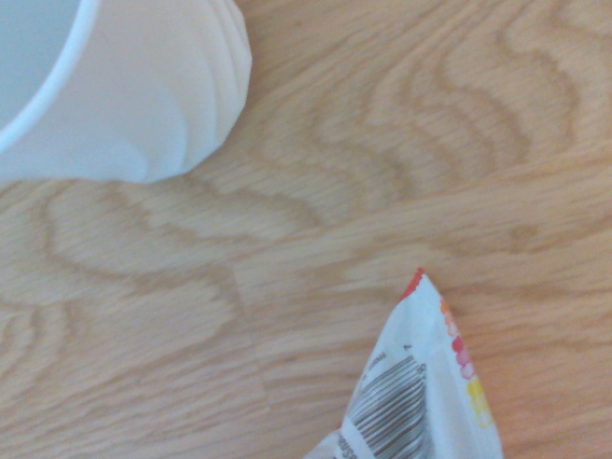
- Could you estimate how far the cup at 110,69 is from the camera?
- 11.9 centimeters
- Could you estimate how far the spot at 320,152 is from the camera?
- 18.6 centimeters
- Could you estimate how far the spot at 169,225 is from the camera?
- 20.0 centimeters
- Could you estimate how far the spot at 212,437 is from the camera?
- 19.5 centimeters
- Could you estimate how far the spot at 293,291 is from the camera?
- 18.8 centimeters
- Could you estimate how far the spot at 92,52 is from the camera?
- 11.2 centimeters
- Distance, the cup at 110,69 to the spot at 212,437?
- 11.9 centimeters
